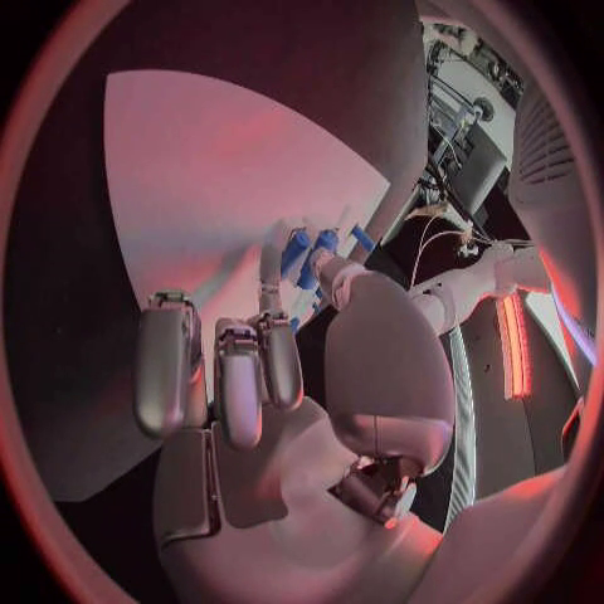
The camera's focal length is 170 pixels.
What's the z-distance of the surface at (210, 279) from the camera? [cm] Depth: 11.6cm.
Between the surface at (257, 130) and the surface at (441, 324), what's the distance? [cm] Estimated: 43.5cm.
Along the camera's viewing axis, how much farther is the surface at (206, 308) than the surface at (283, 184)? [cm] Close to 2.1cm.
